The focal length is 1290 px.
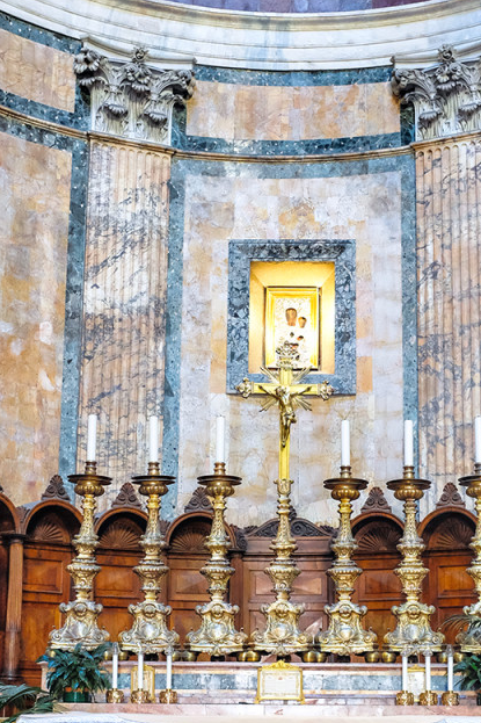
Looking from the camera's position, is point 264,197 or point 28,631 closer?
point 28,631

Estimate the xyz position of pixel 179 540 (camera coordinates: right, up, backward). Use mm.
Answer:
(-666, -1936, -13928)

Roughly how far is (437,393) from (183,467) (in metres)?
2.99

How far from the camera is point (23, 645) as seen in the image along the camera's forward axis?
12.8 m

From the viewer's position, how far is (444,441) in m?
14.3

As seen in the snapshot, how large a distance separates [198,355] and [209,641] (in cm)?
611

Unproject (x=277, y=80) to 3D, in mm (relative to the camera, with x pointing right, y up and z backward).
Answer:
(460, 3427, -15965)

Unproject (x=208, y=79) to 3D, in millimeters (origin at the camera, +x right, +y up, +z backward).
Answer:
(-387, 3411, -15873)

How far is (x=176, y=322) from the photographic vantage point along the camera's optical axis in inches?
593

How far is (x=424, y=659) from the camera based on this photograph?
891 centimetres

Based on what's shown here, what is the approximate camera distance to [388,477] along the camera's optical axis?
14.5m

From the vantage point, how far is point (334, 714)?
27.2ft

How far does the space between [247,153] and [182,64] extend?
1.29 metres

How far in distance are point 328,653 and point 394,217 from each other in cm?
715

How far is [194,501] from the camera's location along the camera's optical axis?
14.0m

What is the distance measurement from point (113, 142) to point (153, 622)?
7.28 m

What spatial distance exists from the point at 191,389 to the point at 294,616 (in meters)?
5.90

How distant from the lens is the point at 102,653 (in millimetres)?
8940

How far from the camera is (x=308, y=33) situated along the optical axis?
16119 millimetres

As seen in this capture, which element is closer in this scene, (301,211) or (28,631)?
(28,631)
